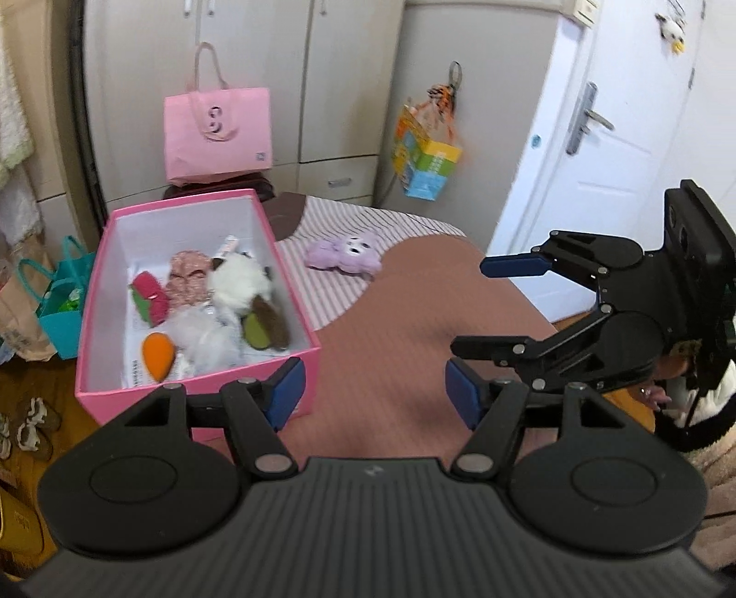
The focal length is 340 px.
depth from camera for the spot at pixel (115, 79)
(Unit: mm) approximately 628 mm
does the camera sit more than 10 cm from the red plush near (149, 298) yes
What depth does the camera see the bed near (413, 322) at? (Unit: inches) approximately 17.8 in
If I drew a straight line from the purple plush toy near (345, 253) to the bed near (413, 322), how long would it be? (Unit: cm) approximately 13.7 cm
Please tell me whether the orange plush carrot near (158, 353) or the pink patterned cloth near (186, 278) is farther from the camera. the pink patterned cloth
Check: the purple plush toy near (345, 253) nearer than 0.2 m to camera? no
